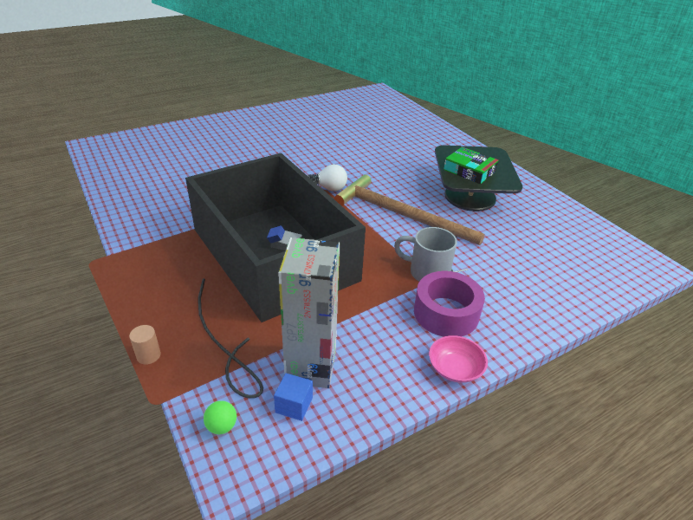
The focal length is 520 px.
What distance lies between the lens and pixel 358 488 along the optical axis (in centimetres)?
137.8

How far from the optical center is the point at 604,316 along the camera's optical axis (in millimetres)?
900

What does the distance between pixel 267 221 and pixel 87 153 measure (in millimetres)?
539

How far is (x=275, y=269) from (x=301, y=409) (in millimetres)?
219

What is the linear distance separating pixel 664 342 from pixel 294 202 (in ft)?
4.90

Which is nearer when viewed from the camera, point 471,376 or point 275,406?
point 275,406

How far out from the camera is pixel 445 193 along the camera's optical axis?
1.18 metres

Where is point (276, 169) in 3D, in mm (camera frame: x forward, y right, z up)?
(1066, -142, 184)

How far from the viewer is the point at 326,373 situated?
0.74m

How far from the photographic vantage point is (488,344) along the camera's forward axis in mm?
840

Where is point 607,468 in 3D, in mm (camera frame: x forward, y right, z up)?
(1448, 723, -576)

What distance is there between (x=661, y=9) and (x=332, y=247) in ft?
8.10

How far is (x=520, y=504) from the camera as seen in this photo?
4.461 ft

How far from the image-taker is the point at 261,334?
837 mm

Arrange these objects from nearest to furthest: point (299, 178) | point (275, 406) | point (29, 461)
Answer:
point (275, 406) → point (299, 178) → point (29, 461)

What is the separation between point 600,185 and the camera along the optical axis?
2.65 m

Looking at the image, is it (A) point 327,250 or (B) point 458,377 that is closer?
(A) point 327,250

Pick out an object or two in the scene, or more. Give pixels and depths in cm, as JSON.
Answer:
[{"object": "block", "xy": [275, 234], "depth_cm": 97.8}, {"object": "box", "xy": [470, 165], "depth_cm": 107.6}, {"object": "bowl", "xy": [458, 359], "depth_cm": 80.9}, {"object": "ball", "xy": [220, 417], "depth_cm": 67.3}]
